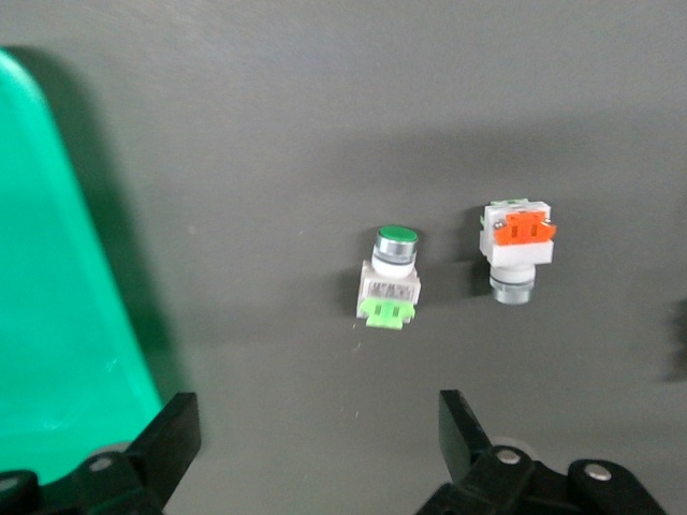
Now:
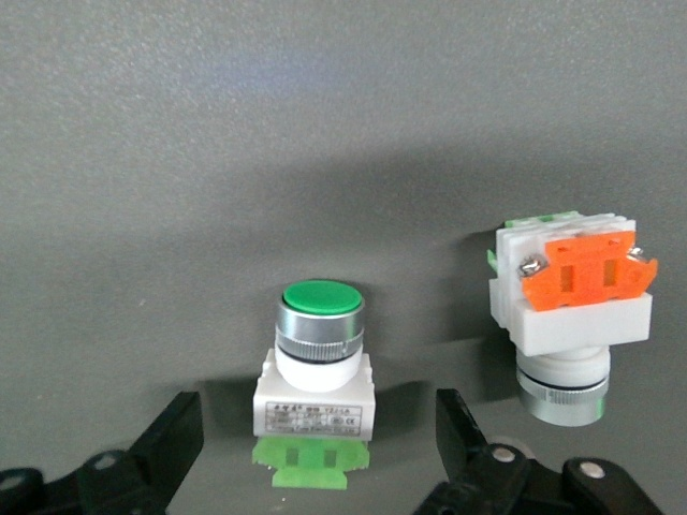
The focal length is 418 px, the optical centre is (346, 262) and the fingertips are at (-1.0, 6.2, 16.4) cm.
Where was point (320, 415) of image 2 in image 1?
[394, 289]
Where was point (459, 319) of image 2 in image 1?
[463, 250]
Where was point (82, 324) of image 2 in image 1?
[254, 242]
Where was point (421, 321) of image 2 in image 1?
[443, 250]
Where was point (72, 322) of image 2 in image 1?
[247, 240]
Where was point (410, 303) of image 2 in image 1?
[438, 240]
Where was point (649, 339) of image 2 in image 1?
[552, 262]
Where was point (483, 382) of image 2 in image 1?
[471, 284]
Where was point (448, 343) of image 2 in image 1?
[456, 262]
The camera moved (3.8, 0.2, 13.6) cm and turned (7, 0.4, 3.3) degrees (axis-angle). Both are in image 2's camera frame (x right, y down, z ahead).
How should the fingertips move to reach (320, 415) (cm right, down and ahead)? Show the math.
Match in image 1: (394, 289)
Lens distortion: small
Corrected for the turn = (394, 289) rotated by (-7, -0.4, -3.3) degrees = (395, 338)
Parallax in y = 338 - 415 = -77 px
Pixels from centre = 338 - 262 = 76 px
Depth = (focal length * move down - pixels from centre * move ahead) / parallax = (418 * 0.2 - 76 * 13.6) / (-77) = (83.6 - 1033.6) / (-77) = -950 / (-77) = 12.3 cm
Right of the camera = (x - centre x) * depth / focal length = (320 - 346) * 12.3 / 418 = -0.8 cm
Down from the camera = (y - centre y) * depth / focal length = (415 - 262) * 12.3 / 418 = 4.5 cm
From the fingertips = (right, down, depth) - fingertips = (-0.8, 4.5, 12.3) - (-1.0, 6.2, 16.4) = (0.2, -1.7, -4.1) cm
Is that point where the fingertips would close? no
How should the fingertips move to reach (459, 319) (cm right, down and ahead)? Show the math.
Match in image 1: (463, 250)
Lens distortion: small
Corrected for the turn = (463, 250) rotated by (-7, -0.4, -3.3) degrees = (461, 294)
Parallax in y = 294 - 319 = -25 px
Pixels from centre = 294 - 262 = 32 px
Depth = (focal length * move down - pixels from centre * move ahead) / parallax = (418 * 0.2 - 32 * 13.6) / (-25) = (83.6 - 435.2) / (-25) = -351.6 / (-25) = 14.1 cm
Right of the camera = (x - centre x) * depth / focal length = (459 - 346) * 14.1 / 418 = 3.8 cm
Down from the camera = (y - centre y) * depth / focal length = (319 - 262) * 14.1 / 418 = 1.9 cm
From the fingertips = (right, down, depth) - fingertips = (3.8, 1.9, 14.1) - (-1.0, 6.2, 16.4) = (4.8, -4.3, -2.3) cm
Is that point where the fingertips would close? no
